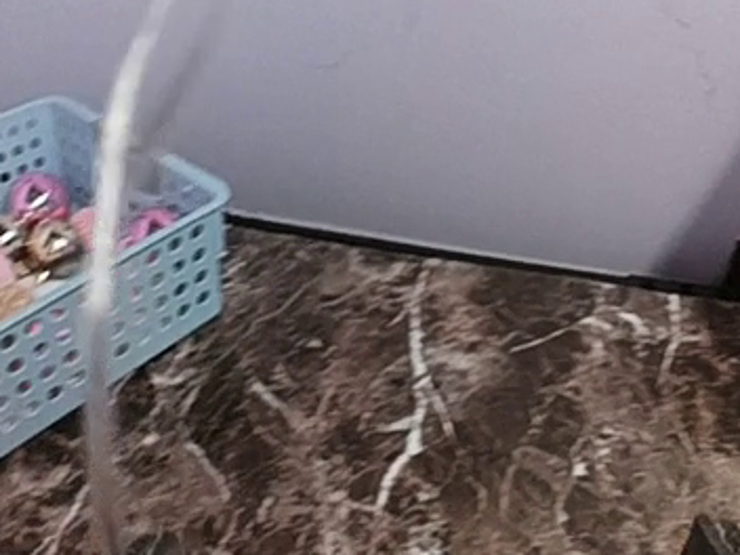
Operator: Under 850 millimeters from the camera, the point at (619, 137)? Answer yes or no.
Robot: yes
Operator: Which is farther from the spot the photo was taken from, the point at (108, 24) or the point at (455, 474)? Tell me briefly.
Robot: Probably the point at (108, 24).
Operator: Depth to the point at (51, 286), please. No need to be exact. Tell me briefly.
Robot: Around 387 millimeters.
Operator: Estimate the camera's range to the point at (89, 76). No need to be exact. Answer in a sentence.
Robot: I'd say 562 millimeters.
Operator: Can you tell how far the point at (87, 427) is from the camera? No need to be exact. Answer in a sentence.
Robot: It's 355 millimeters away.
